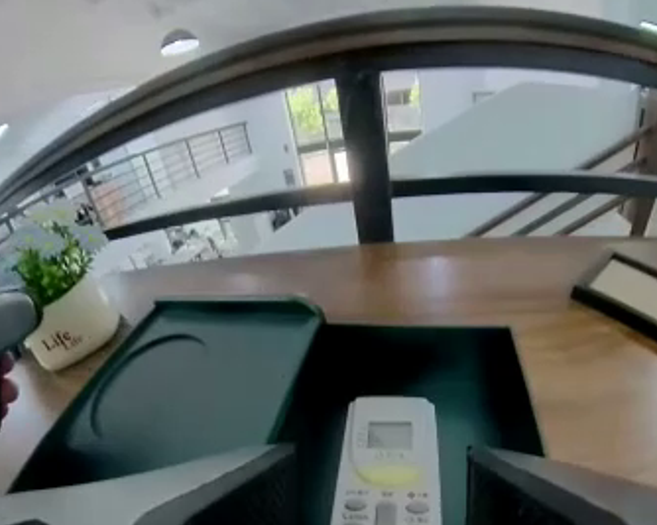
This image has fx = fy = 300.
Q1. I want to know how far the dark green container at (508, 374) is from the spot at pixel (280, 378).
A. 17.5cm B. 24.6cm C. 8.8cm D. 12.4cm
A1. D

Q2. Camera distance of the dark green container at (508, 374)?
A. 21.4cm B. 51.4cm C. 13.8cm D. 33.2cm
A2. C

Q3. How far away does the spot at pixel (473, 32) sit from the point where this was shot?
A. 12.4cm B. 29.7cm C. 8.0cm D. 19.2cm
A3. B

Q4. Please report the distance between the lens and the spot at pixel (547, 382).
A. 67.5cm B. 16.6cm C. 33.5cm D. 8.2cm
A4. B

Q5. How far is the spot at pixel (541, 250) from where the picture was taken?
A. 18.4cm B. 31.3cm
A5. B

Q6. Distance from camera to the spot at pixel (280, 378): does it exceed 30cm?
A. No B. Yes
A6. A

